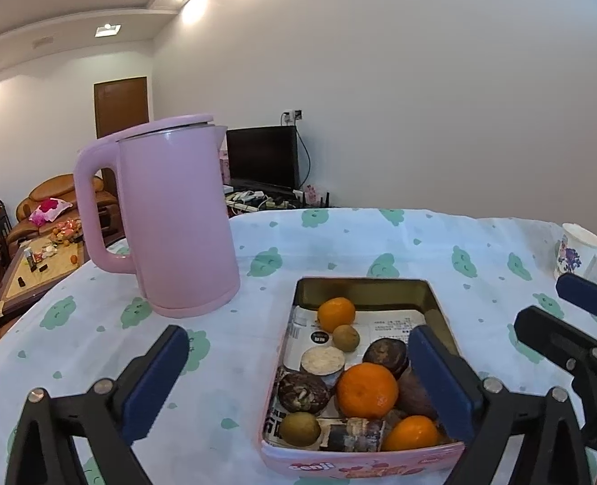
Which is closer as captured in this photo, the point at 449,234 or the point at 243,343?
the point at 243,343

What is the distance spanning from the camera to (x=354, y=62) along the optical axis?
1.344 m

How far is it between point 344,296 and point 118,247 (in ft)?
1.392

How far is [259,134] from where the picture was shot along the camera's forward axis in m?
1.864

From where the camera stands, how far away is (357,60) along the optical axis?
133.0cm

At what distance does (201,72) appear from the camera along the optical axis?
7.665 ft

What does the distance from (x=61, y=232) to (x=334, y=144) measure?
6.510 ft

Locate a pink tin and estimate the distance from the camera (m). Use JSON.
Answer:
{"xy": [361, 467], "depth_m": 0.123}

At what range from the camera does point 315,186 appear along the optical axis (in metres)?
1.852

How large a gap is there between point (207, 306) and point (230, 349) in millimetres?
74

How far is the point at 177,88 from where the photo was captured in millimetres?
2733

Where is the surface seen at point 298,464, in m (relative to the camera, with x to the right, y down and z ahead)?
(0.000, 0.135, 0.127)

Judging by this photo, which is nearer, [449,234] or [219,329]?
[219,329]

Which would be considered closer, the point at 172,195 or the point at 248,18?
the point at 172,195

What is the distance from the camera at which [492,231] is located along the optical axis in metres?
0.409

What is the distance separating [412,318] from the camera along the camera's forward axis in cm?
28.8

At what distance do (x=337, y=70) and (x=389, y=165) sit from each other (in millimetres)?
676

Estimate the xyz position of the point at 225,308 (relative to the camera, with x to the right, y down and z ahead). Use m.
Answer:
(-0.089, 0.080, 0.320)
